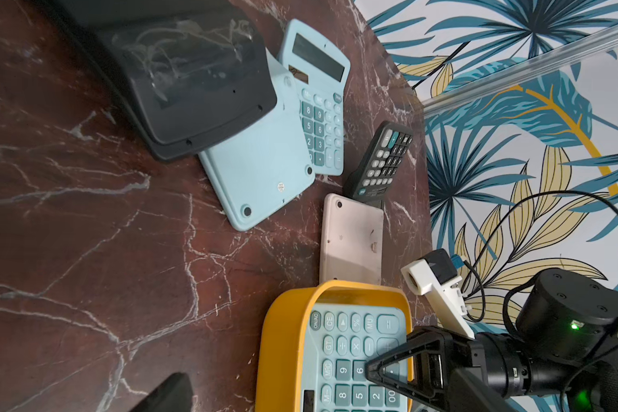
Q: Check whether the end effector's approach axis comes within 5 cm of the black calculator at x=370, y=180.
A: Nope.
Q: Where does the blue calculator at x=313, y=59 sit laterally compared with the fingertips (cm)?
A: Roughly 0.7 cm left.
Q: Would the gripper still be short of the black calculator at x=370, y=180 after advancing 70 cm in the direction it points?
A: Nope.
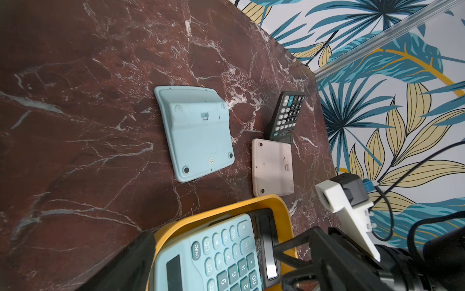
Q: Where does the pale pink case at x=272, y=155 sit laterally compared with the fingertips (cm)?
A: Roughly 9.1 cm right.
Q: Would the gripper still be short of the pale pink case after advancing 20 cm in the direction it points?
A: Yep.
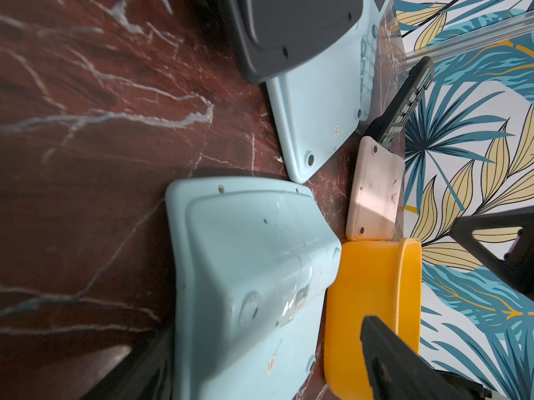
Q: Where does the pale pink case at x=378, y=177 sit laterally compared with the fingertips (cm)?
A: Roughly 13.9 cm right.
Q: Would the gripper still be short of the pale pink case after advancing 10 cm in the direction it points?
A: Yep.
